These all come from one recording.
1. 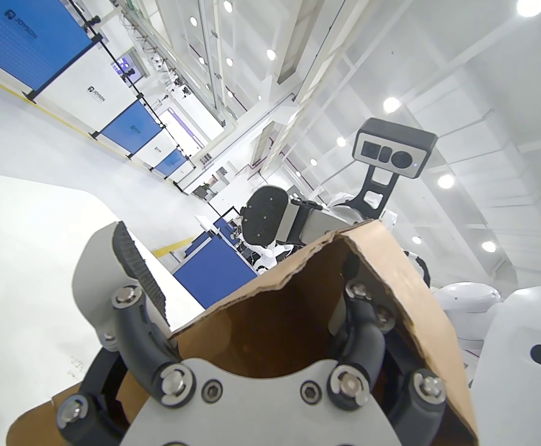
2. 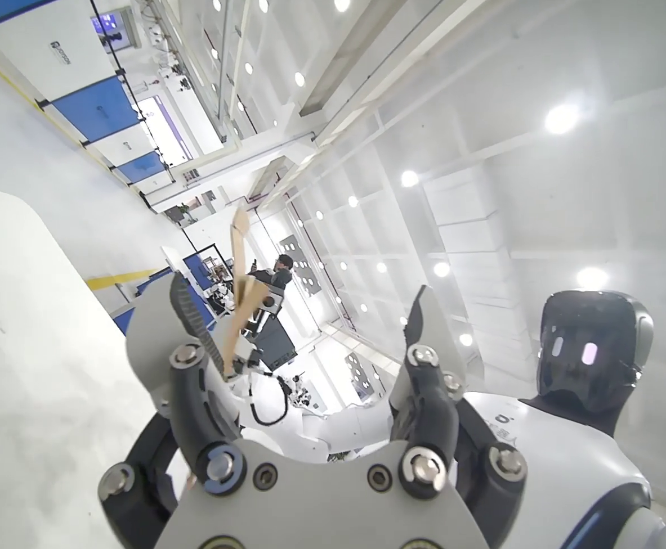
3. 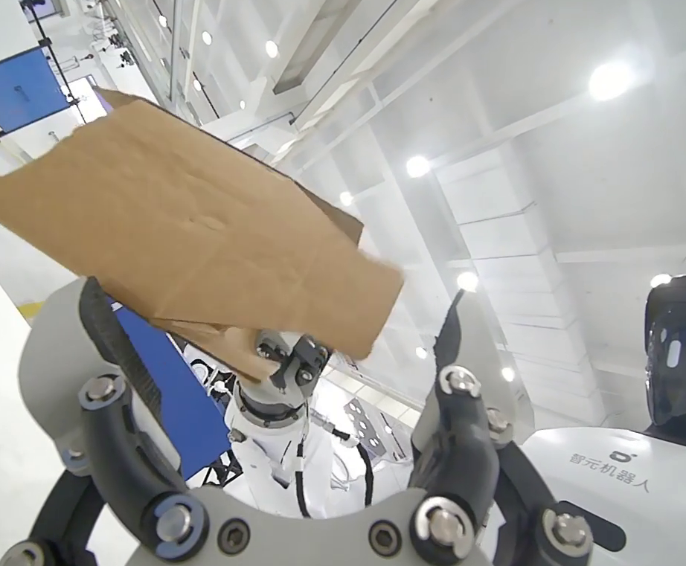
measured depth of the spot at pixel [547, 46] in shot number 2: 2.3 m
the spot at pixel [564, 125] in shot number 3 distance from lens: 3.1 m
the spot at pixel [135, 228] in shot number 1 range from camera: 2.6 m
